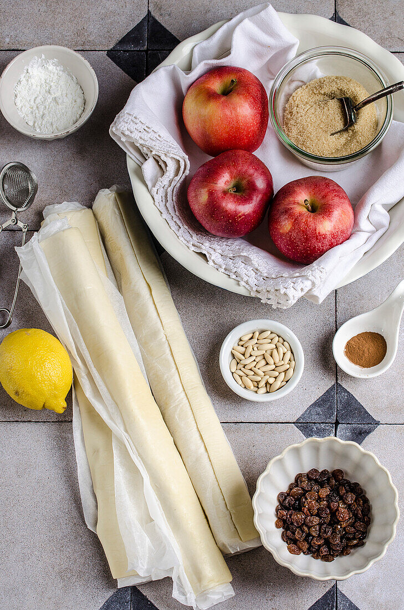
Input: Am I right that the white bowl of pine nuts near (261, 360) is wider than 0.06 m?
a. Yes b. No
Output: a. Yes
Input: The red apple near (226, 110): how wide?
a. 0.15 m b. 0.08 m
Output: b. 0.08 m
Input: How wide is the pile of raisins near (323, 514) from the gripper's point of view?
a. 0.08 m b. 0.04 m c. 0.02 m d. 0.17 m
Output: a. 0.08 m
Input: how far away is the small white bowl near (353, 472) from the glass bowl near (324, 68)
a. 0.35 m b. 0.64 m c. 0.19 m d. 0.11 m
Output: a. 0.35 m
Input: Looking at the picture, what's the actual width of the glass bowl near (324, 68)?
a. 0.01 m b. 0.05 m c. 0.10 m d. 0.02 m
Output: c. 0.10 m
